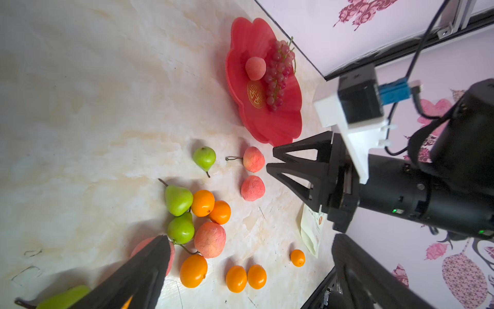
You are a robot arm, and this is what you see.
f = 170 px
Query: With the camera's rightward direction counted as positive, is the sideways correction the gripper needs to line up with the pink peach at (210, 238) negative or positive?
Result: negative
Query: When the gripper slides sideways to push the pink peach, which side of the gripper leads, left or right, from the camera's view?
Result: left
